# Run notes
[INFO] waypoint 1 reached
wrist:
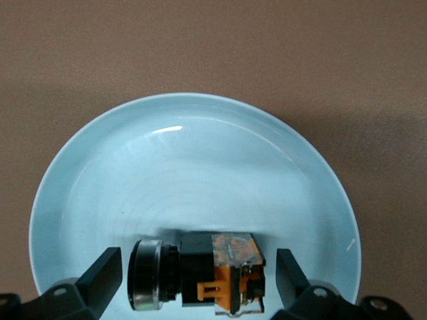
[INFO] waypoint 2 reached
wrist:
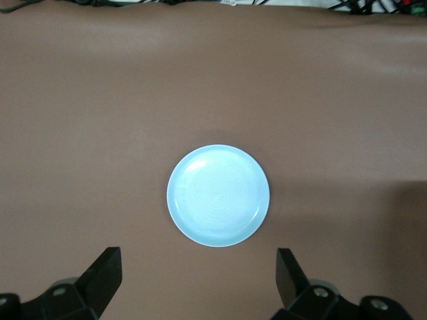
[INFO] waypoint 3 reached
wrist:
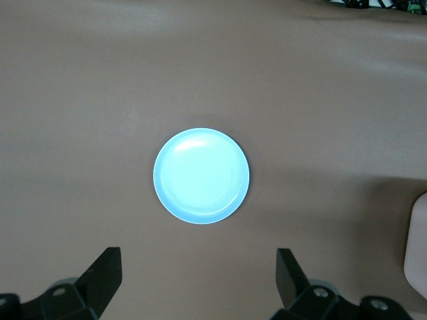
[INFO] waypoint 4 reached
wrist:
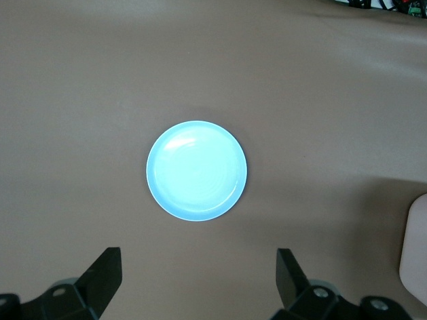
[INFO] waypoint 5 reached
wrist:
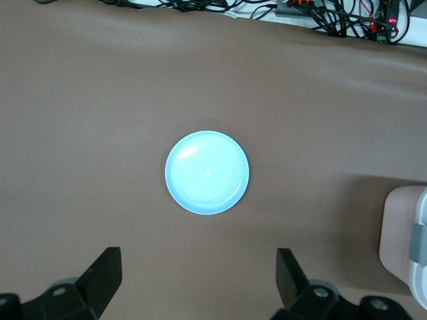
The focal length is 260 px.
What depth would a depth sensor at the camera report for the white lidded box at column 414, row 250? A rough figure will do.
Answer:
0.44 metres
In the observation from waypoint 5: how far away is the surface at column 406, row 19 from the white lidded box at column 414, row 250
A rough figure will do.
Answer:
0.53 metres
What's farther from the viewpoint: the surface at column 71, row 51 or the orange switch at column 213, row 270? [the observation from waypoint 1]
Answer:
The surface at column 71, row 51
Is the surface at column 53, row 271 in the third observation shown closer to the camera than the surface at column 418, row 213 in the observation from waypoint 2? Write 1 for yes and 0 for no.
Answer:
0
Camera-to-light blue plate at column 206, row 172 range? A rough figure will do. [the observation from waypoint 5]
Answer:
0.60 metres
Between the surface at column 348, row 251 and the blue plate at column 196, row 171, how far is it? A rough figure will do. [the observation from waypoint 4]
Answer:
0.33 metres
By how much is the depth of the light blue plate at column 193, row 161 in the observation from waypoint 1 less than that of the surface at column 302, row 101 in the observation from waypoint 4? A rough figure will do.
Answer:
0.35 metres
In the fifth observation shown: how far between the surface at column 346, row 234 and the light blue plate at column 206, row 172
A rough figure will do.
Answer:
0.35 metres
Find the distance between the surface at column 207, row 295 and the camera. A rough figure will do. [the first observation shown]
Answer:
0.13 metres
